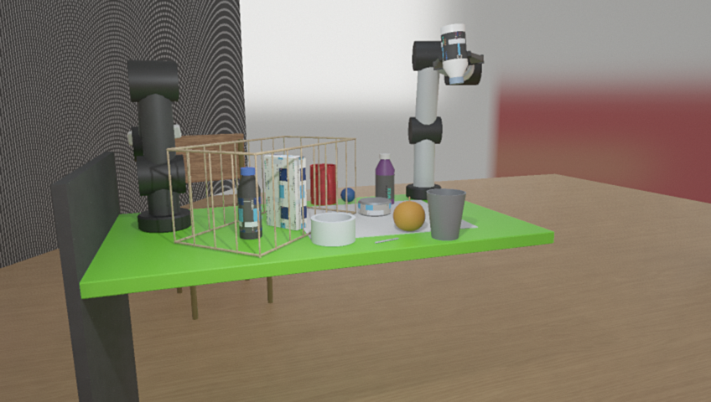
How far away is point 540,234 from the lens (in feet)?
3.498

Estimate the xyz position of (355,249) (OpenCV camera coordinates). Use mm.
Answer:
(-1, 94, 956)

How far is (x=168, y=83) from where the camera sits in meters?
1.040

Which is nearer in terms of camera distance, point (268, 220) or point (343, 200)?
point (268, 220)

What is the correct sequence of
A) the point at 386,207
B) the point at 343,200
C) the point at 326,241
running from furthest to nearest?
the point at 343,200
the point at 386,207
the point at 326,241

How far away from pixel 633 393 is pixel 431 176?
111.8 centimetres

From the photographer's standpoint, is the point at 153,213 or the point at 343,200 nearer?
the point at 153,213

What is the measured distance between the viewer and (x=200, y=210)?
4.280 ft

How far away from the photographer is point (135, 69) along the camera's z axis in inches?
40.04

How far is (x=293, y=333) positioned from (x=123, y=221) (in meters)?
1.180

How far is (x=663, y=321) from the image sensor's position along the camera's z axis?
7.552 ft

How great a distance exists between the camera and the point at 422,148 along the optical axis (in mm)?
1405

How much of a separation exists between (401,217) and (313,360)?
3.720 ft

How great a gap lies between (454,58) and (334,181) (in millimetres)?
491

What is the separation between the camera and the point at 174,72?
3.424ft

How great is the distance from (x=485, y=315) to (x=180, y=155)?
1.757m

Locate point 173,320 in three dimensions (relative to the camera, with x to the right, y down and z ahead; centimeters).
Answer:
(-87.0, 57.0, 233.8)

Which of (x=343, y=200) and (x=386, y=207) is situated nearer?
(x=386, y=207)

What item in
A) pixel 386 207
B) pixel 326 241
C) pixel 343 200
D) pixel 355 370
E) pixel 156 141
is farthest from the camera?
pixel 355 370

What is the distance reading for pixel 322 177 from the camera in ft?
4.414

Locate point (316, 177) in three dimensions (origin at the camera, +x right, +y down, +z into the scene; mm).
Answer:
(-107, -63, 1349)

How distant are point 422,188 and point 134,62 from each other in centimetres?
80.1

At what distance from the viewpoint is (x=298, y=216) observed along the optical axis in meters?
1.089
